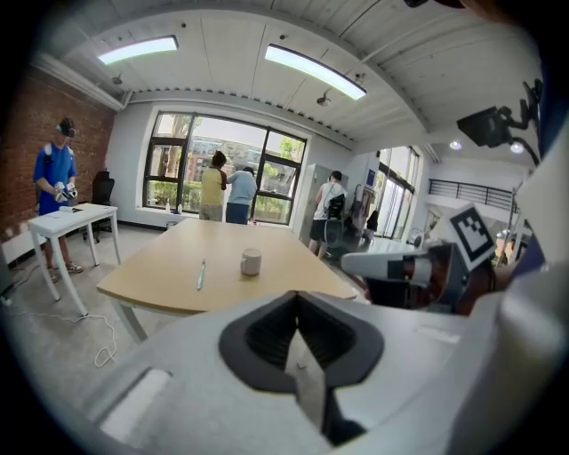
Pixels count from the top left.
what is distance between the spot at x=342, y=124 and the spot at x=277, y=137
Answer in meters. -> 1.370 meters
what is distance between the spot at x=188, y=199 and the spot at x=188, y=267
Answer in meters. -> 2.690 meters
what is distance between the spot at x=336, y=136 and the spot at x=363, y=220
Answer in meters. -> 2.103 meters
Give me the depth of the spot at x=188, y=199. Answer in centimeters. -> 238.0 centimeters
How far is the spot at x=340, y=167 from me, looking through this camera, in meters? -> 2.897 meters
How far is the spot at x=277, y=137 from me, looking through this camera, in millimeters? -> 2580 millimeters
